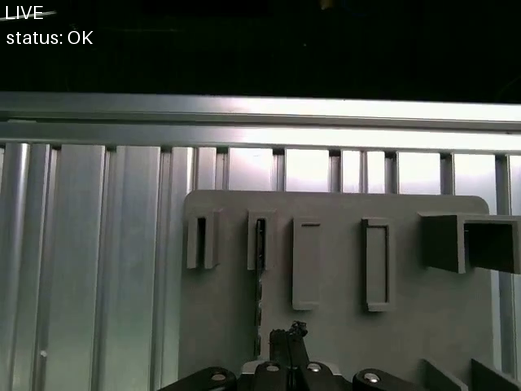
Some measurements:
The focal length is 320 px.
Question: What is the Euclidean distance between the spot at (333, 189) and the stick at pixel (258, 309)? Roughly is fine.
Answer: Approx. 96 mm

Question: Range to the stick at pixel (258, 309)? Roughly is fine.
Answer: Approx. 211 mm

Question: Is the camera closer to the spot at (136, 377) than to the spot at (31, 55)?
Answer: Yes

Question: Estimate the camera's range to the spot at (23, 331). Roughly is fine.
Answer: Approx. 217 mm

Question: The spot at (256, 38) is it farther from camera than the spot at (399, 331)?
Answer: Yes

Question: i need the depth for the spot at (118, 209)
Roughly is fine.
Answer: Approx. 223 mm

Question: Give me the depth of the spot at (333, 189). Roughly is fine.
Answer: Approx. 228 mm

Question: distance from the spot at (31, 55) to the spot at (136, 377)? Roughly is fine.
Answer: Approx. 1095 mm

